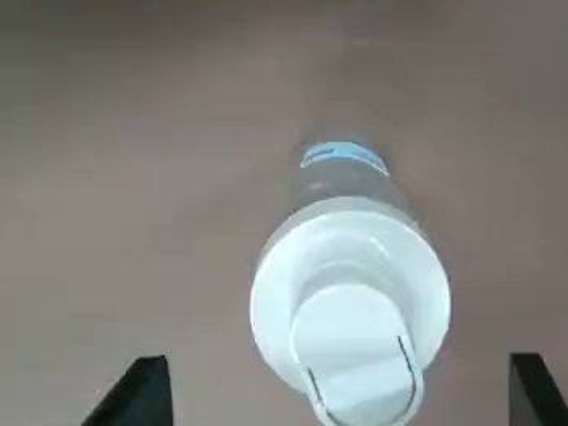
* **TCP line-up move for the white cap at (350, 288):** 0.2 cm right, 2.2 cm up.
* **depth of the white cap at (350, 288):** 14.6 cm.
